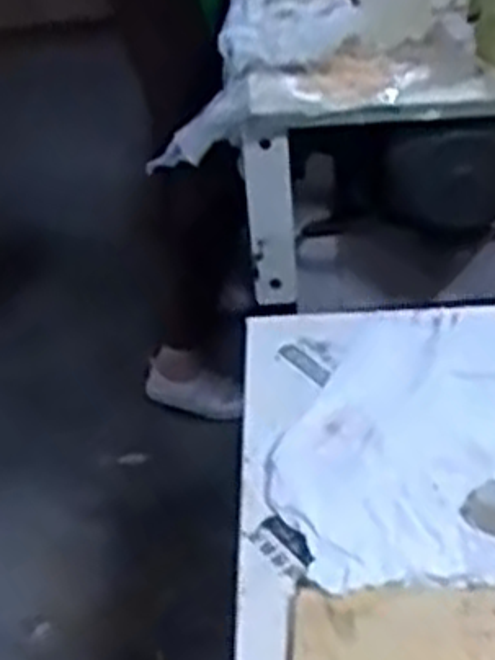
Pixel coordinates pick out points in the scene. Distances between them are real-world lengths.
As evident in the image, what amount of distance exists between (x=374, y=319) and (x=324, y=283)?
2.976 feet

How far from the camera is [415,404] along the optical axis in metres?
0.774

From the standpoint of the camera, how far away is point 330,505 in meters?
0.709

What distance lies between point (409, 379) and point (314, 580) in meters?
0.215

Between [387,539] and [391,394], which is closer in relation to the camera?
[387,539]

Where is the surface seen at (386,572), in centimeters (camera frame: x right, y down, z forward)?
(8.5, 14.8, 66.7)

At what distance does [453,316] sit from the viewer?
2.835ft

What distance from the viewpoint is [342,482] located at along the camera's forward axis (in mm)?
720

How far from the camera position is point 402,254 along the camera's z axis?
1579mm

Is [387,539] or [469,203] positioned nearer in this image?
[387,539]

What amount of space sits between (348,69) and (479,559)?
0.759m

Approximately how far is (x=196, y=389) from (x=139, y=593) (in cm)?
55.1

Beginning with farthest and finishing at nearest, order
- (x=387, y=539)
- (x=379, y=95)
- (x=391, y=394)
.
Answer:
(x=379, y=95) → (x=391, y=394) → (x=387, y=539)

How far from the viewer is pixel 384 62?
1281 mm

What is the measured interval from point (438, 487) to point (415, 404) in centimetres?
8.0

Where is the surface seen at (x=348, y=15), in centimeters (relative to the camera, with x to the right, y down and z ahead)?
(11.7, -35.7, 130.2)

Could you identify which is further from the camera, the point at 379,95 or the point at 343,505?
the point at 379,95

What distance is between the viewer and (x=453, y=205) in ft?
4.771

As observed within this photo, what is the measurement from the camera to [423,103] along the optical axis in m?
1.195

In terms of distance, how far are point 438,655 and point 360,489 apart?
15.2 centimetres

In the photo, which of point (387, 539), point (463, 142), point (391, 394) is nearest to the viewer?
point (387, 539)

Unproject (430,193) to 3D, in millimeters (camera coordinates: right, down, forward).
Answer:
(236, -174, 1443)

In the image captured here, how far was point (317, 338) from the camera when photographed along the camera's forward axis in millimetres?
869
